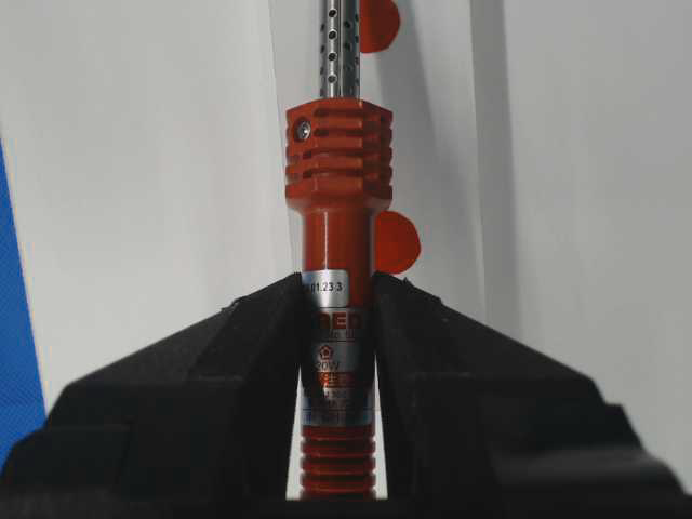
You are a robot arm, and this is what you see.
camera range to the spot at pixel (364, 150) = 6 in
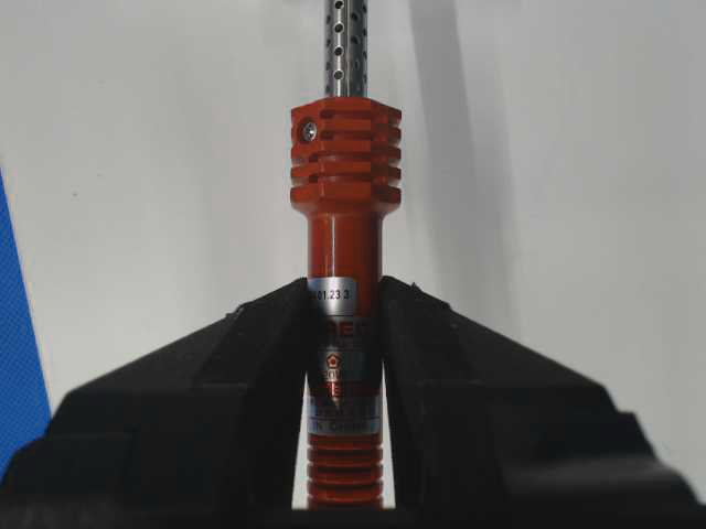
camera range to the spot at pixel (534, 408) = 3 in
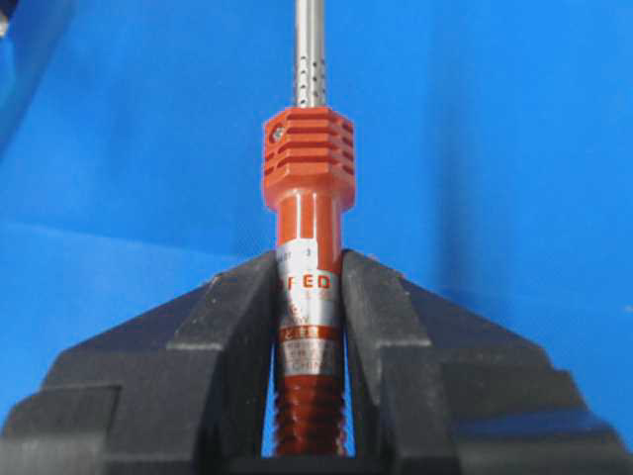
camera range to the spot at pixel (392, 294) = 4 in
